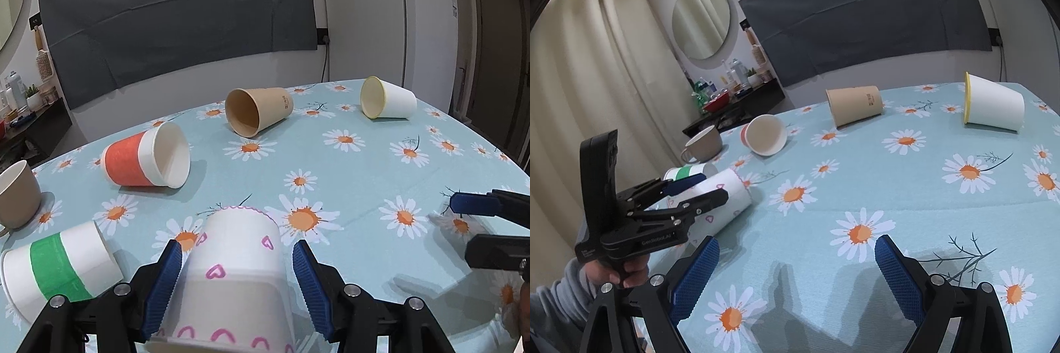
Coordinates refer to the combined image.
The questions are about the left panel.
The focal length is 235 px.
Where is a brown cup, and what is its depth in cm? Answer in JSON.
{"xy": [259, 111], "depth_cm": 28.3}
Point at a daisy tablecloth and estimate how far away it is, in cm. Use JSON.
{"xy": [351, 174], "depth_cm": 23.5}
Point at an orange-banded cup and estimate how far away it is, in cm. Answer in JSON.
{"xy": [146, 164], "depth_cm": 21.2}
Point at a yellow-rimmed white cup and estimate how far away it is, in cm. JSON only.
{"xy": [388, 103], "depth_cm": 29.3}
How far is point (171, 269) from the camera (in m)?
0.10
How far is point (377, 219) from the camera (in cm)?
18.3
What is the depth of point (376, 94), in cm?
31.2
